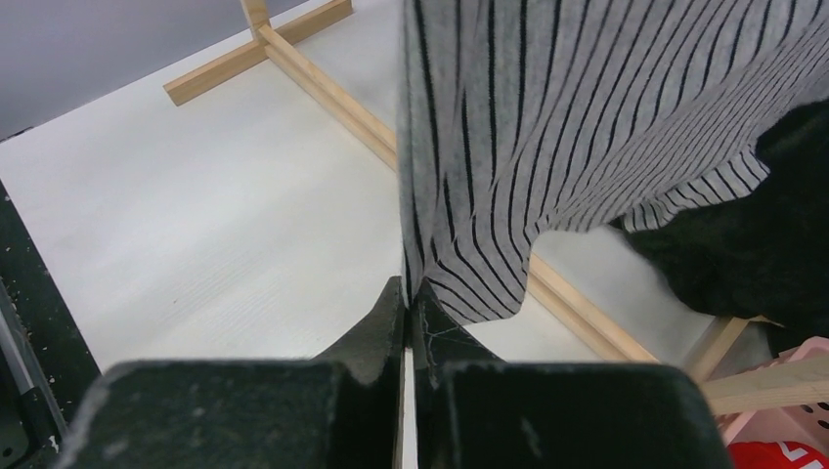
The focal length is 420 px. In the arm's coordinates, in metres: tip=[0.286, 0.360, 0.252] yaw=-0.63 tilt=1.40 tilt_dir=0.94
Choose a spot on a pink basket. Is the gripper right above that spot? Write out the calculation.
Pink basket: at (799, 422)
Where the gripper would land: (399, 395)
Offset right in the image ≈ 0.334 m
Offset up in the image ≈ -0.020 m
Image right, in the arm's axes = (cos(yaw), sin(yaw)) = (cos(-0.63), sin(-0.63)) = (0.808, -0.589)
Image up, in the arm's axes = (-sin(yaw), cos(yaw)) = (0.589, 0.808)
Move = offset right × image right + offset up × image up = 0.334 × (0.808, -0.589) + (-0.020) × (0.589, 0.808) = (0.258, -0.213) m
Goal = tip + move = (0.286, 0.360) + (0.258, -0.213) = (0.544, 0.147) m
Length of the move = √(0.258² + (-0.213)²) = 0.335 m
Lined up (within 0.02 m)? 0.335 ≥ 0.02, so no
